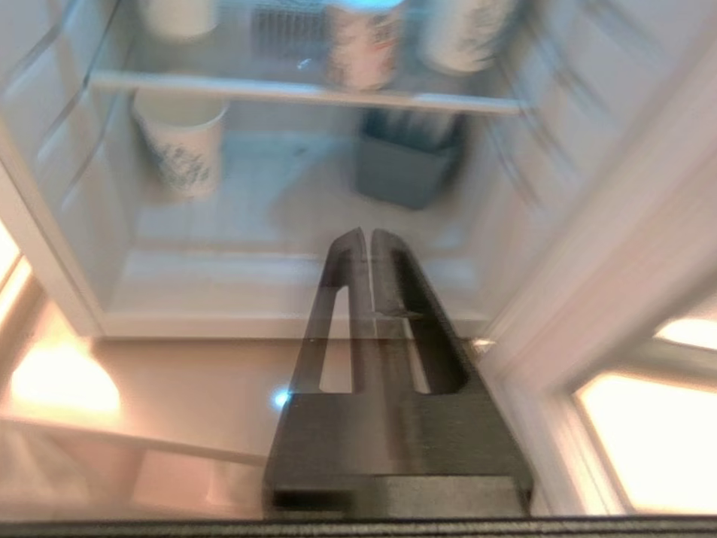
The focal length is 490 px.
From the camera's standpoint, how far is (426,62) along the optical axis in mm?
362

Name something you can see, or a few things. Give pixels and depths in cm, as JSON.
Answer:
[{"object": "fridge", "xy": [71, 186], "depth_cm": 30.0}]

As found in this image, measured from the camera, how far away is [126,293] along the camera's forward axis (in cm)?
39.3

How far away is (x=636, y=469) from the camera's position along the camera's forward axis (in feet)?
1.42

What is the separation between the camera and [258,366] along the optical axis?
0.43 m

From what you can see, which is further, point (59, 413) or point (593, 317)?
point (59, 413)

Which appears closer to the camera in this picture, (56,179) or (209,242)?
(56,179)

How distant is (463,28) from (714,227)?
0.20 metres

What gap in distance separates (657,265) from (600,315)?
52mm

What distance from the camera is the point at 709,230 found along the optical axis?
21.9 cm

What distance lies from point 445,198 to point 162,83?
26.7cm

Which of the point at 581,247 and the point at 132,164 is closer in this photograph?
the point at 581,247

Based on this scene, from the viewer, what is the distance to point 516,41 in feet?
1.16

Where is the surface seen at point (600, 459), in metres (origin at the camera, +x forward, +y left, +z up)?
(0.355, -0.169, -0.134)

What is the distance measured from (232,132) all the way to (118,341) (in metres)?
0.23

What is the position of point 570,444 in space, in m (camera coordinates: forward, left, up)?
(0.359, -0.150, -0.125)

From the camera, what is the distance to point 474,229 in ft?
1.43

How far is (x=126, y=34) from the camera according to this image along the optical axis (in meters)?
0.34
